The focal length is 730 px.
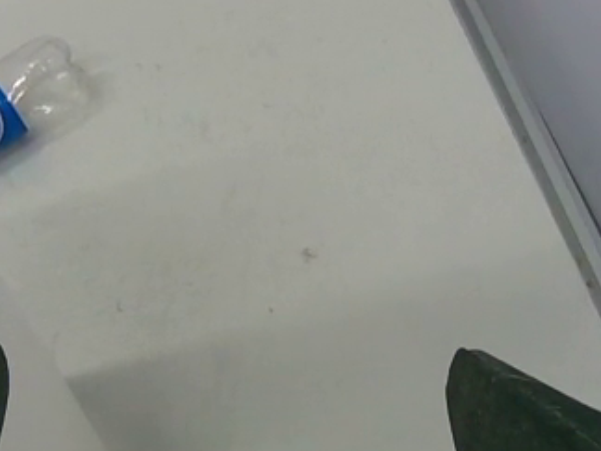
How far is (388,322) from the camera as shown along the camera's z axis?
518mm

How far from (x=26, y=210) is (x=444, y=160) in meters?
0.330

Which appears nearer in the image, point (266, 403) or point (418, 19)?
point (266, 403)

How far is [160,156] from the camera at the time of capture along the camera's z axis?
0.587 metres

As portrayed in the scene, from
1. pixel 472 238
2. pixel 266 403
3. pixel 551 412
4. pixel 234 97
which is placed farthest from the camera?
pixel 234 97

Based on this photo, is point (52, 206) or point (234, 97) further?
point (234, 97)

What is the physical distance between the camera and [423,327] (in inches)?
20.31

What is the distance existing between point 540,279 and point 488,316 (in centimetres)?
4.8

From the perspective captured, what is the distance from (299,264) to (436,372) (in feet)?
0.406

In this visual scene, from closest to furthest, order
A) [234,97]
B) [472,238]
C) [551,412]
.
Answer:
1. [551,412]
2. [472,238]
3. [234,97]

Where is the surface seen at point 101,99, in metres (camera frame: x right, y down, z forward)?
(-0.169, -0.107, 0.614)

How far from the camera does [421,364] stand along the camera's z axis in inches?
19.83

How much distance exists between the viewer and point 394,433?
482 mm

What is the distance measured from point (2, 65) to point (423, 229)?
353mm

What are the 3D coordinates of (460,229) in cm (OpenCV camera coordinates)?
(11.7, 0.3, 55.1)

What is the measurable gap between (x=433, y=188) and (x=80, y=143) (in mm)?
285

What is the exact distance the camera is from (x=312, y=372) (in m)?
0.503

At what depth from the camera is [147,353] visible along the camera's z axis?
512 millimetres

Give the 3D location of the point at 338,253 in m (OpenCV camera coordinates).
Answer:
(0.027, 0.021, 0.544)

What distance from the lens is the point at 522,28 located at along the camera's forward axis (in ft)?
2.106

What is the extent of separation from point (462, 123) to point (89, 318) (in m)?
0.326

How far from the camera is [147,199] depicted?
1.866ft
